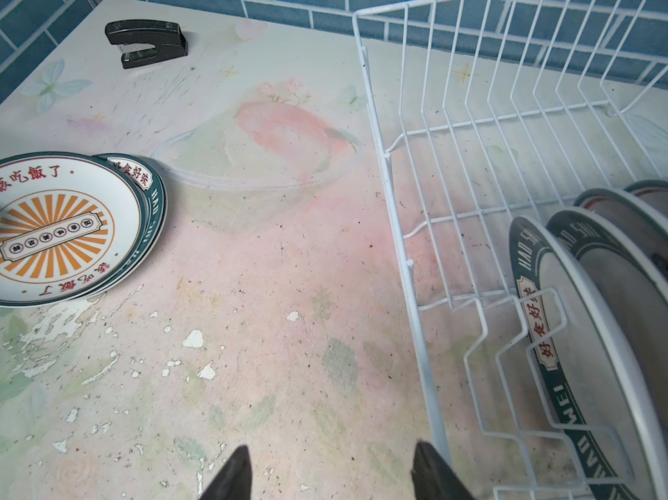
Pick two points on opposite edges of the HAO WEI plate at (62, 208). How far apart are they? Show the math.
Physical span ≈ 16.7 cm
Opposite edges: (37, 153), (37, 305)
Span in the image = 305 − 153 = 152 px
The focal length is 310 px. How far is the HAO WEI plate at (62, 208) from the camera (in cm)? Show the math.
Distance = focal length × physical span ÷ span in the image = 310 × 16.7 ÷ 152 = 34.1 cm
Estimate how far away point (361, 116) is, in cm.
39.4
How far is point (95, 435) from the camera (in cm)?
28.1
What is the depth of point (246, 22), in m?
0.49
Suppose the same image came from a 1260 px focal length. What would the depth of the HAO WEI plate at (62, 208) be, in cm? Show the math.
Distance = focal length × physical span ÷ span in the image = 1260 × 16.7 ÷ 152 = 138.4 cm
